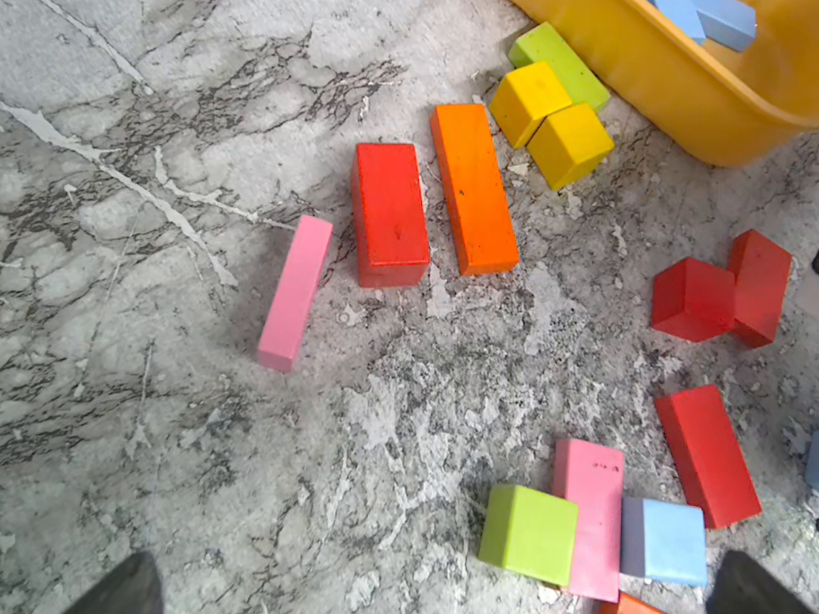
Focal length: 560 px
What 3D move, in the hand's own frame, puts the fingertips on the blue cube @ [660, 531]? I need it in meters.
Using the gripper's own axes, the move from the fingertips to the blue cube @ [660, 531] is 0.097 meters right, 0.110 meters down and 0.097 meters forward.
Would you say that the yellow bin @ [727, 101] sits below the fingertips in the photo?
Nope.
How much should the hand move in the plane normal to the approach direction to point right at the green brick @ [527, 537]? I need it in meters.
The gripper should go 0.039 meters right and 0.100 meters down.
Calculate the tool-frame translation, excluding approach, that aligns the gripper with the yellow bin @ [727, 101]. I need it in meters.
To center the yellow bin @ [727, 101] on the tool axis, the gripper moves 0.160 meters right and 0.024 meters up.
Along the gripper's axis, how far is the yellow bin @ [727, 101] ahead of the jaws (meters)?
Roughly 0.239 meters.
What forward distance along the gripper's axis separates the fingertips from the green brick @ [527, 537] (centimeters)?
8.6 centimeters along the approach axis.
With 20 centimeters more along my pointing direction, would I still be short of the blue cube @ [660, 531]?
Nope
